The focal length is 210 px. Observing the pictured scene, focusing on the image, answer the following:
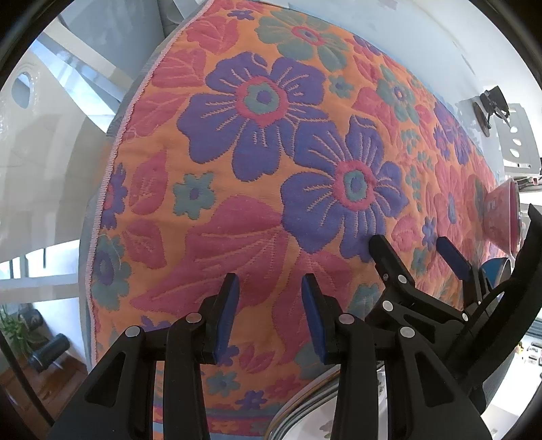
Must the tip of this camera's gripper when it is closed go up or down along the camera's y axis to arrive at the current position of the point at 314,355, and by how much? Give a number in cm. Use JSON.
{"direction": "down", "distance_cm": 6.8}

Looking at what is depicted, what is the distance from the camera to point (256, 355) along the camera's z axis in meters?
0.13

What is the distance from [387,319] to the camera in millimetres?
86

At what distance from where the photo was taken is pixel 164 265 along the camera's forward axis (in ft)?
0.38

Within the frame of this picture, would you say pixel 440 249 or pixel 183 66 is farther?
pixel 440 249

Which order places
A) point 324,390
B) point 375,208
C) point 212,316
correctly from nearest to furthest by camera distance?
1. point 212,316
2. point 324,390
3. point 375,208

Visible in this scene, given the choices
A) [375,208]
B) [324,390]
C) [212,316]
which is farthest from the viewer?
[375,208]

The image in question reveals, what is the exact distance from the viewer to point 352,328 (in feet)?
0.23

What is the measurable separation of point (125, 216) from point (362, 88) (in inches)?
8.58

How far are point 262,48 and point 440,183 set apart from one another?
22.5cm

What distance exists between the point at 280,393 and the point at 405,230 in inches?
7.03

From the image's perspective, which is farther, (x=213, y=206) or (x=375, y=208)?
(x=375, y=208)

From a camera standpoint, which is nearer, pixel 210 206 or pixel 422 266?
pixel 210 206

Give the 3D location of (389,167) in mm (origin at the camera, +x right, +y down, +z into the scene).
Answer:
(102, -50, 151)

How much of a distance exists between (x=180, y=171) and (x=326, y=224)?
102 mm

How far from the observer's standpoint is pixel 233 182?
0.12 metres

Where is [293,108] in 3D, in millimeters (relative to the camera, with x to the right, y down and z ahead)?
(17, -86, 133)

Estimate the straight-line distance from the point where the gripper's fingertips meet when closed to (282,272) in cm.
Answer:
1.0

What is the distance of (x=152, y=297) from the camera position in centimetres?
11.4

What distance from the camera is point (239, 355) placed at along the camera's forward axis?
0.422 ft

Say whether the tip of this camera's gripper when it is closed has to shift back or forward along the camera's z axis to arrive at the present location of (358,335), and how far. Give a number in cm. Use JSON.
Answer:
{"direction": "back", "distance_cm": 6.6}

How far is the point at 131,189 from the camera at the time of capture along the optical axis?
110 millimetres

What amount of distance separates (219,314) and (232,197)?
7.0cm

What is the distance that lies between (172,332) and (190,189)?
0.274ft

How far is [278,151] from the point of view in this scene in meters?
0.13

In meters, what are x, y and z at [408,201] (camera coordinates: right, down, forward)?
(0.125, -0.022, 0.157)

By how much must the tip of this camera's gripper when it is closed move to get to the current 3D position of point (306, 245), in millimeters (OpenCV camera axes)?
(24, -22, 5)
